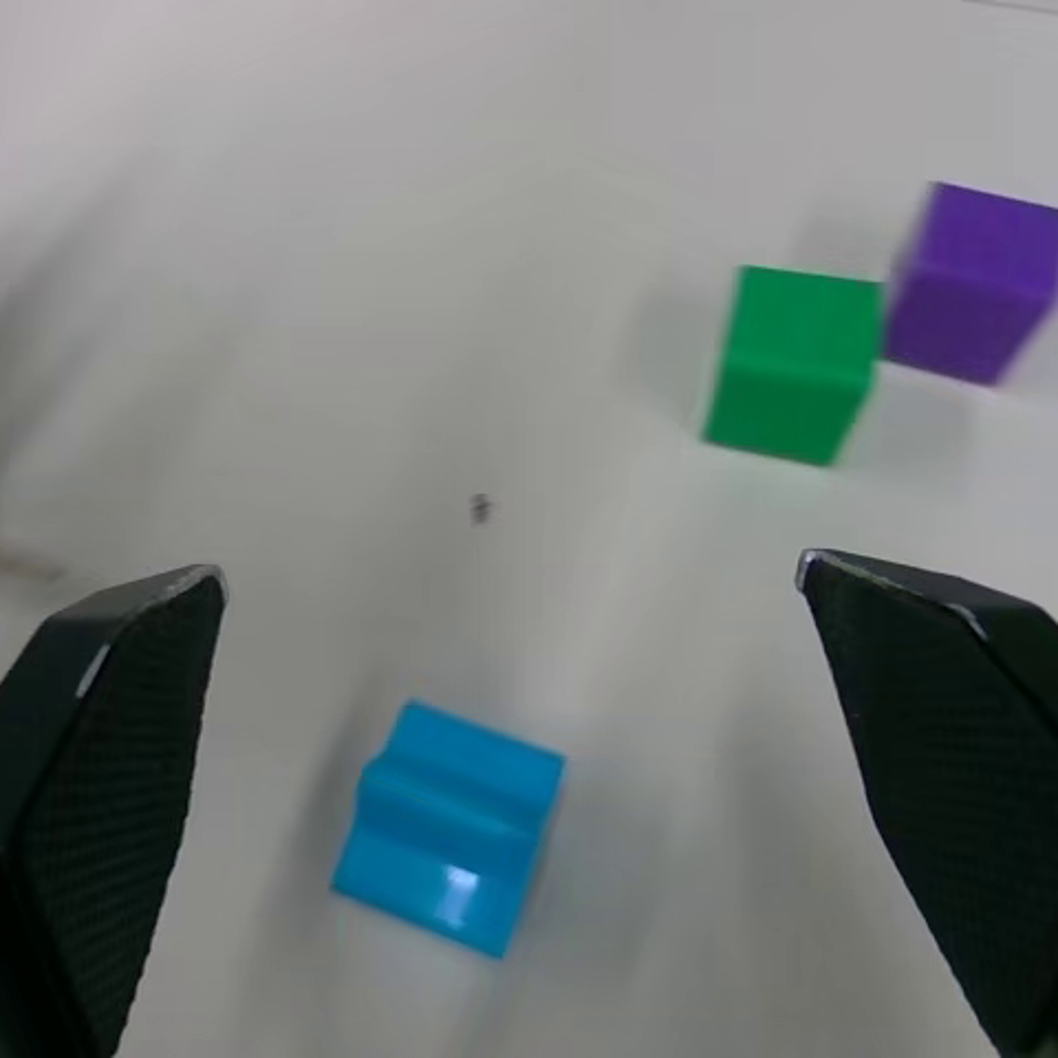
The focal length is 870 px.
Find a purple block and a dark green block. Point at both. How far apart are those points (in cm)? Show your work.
Purple block: at (981, 278), depth: about 18.0 cm
Dark green block: at (796, 360), depth: about 17.2 cm
Gap in the image plane: about 4.7 cm
Depth gap = 18.0 - 17.2 = 0.8 cm
Distance = sqrt(gap in the image plane^2 + depth gap^2) = sqrt(4.7^2 + 0.8^2) = 4.8 cm
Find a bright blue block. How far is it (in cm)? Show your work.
Location: (452, 827)
Edge pixels: (411, 922), (484, 730)
Apparent size = sqrt((484 - 411)^2 + (922 - 730)^2) = 205 px
True size: about 3.4 cm
Distance = focal length * true size / apparent size = 870 * 3.4 / 205 = 14.4 cm
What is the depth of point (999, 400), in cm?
19.5
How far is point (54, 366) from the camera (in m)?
0.23
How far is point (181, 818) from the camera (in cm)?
9.0
